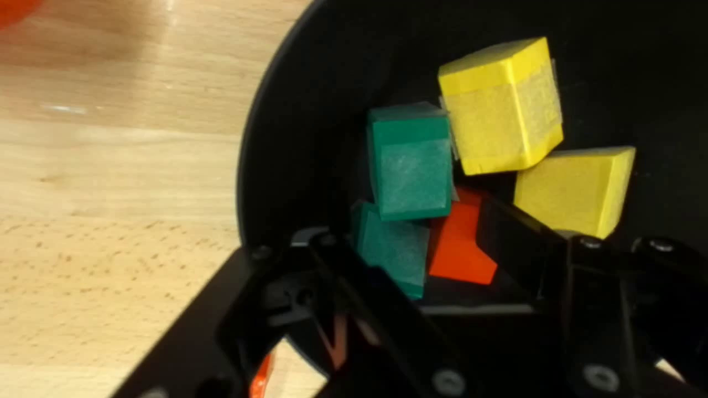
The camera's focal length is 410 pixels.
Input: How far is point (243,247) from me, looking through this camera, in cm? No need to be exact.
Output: 12 cm
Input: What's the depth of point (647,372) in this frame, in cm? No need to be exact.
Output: 8 cm
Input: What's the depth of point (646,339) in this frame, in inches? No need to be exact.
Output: 4 in
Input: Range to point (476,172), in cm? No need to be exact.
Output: 16 cm
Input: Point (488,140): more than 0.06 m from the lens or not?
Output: Yes
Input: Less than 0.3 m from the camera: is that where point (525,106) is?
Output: Yes
